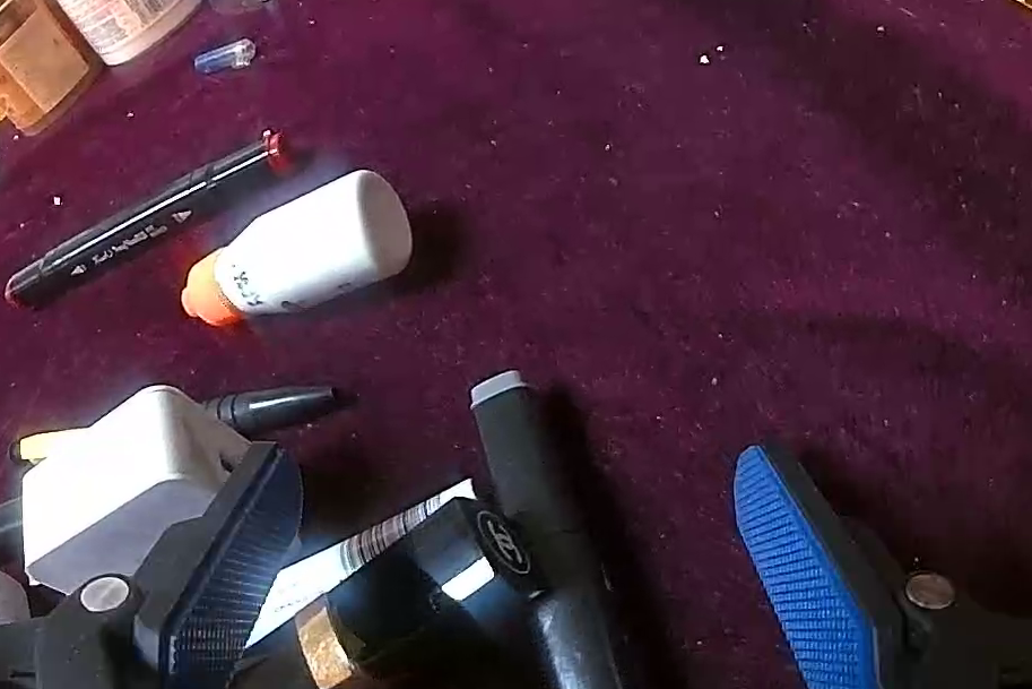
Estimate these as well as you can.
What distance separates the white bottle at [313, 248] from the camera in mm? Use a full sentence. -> The camera sees the white bottle at [313, 248] at a depth of 162 mm.
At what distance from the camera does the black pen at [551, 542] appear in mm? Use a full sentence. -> The estimated depth of the black pen at [551, 542] from the camera is 111 mm.
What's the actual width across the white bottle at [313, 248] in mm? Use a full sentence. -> Side to side, the width of the white bottle at [313, 248] is about 27 mm.
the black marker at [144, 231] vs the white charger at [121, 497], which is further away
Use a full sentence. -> In terms of distance to the camera, between the black marker at [144, 231] and the white charger at [121, 497] the larger belongs to the black marker.
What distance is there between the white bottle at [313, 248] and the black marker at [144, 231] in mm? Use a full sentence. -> The vector from the white bottle at [313, 248] to the black marker at [144, 231] has a length of 106 mm.
